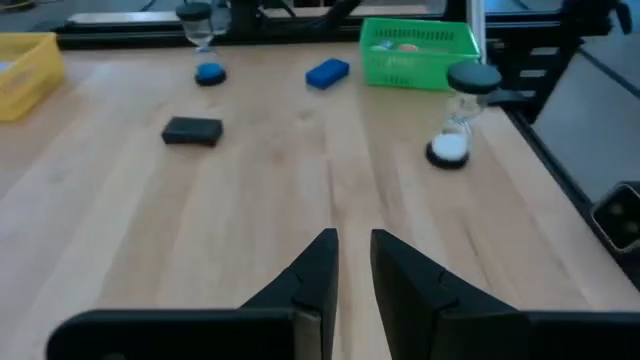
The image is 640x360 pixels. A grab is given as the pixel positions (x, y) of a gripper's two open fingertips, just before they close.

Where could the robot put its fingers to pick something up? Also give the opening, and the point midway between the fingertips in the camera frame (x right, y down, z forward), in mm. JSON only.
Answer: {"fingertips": [[299, 76], [341, 87]], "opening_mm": 70, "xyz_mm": [-4, -144, 459]}

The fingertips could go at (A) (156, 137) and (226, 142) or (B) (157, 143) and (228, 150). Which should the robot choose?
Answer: A

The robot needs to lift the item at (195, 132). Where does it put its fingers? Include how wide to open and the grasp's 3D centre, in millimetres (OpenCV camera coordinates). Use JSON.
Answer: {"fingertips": [[176, 154], [206, 116]], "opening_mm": 74, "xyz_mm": [-152, -57, 378]}

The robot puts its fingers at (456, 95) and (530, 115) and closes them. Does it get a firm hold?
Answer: No

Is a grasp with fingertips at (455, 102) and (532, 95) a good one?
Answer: No

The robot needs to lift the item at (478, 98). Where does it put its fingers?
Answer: [[428, 94], [501, 111]]

